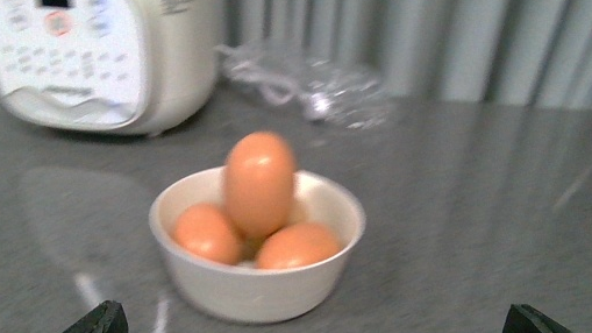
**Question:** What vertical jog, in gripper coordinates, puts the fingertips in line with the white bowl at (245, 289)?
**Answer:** Shift 7.7 cm down.

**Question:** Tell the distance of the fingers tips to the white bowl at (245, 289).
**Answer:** Estimated at 12.9 cm.

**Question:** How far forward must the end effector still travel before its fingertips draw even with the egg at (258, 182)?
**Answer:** That'd be 14.8 cm.

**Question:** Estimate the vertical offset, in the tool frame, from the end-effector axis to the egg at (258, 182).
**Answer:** Move the gripper 4.1 cm down.

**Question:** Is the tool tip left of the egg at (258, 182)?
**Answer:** no

